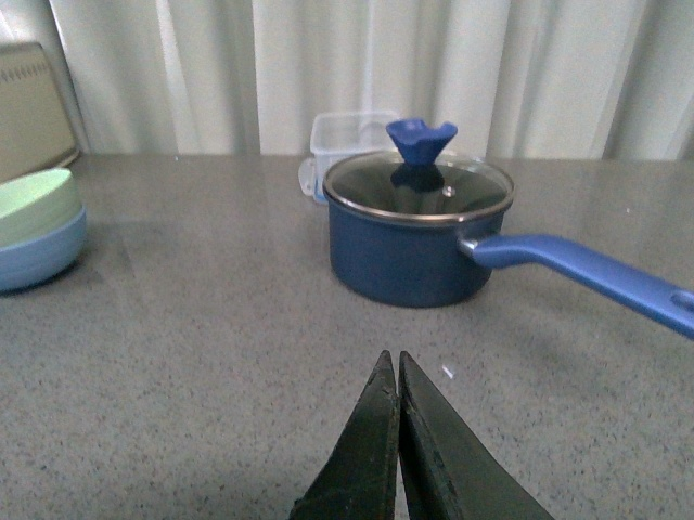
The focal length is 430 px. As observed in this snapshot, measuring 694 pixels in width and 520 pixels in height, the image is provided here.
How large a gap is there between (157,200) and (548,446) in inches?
21.13

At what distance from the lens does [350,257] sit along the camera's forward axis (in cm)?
37.5

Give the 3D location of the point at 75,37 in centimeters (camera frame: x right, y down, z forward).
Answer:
(-41.9, -35.2, 65.9)

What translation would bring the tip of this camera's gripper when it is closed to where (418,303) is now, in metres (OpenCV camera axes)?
(0.053, 0.011, 0.269)

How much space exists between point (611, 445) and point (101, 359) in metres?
0.354

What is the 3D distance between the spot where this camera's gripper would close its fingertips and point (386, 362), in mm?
6

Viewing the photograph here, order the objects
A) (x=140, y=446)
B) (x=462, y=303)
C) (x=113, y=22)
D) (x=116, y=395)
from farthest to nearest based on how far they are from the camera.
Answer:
1. (x=113, y=22)
2. (x=462, y=303)
3. (x=116, y=395)
4. (x=140, y=446)

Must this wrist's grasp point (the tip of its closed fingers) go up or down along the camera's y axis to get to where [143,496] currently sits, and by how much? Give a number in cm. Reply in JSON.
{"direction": "down", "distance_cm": 10.4}

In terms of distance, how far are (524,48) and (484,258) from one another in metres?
0.524

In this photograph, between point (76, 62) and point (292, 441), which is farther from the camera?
point (76, 62)

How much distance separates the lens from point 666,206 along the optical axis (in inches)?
22.34

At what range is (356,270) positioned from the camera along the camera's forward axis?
1.234 feet

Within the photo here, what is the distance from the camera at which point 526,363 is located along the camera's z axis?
0.319 m

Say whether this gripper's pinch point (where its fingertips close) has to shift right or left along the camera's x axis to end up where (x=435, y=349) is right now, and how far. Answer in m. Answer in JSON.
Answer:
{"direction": "right", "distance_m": 0.060}

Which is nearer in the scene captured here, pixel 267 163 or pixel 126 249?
pixel 126 249

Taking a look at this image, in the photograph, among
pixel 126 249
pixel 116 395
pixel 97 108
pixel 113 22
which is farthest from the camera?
pixel 97 108

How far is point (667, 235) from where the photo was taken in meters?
0.496

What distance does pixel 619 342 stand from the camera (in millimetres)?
337

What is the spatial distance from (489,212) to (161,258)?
0.329 meters

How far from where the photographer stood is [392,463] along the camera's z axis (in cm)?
6.6

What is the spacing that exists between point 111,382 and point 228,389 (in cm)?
8.5

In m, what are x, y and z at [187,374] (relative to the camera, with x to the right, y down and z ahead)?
(-0.116, 0.079, 0.310)

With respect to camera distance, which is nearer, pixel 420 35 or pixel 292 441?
pixel 292 441

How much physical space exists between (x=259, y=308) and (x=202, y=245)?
142 mm

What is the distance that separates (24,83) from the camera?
2.011 ft

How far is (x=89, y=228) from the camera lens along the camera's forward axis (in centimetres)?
51.4

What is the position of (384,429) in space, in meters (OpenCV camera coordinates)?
(0.006, 0.028, 0.073)
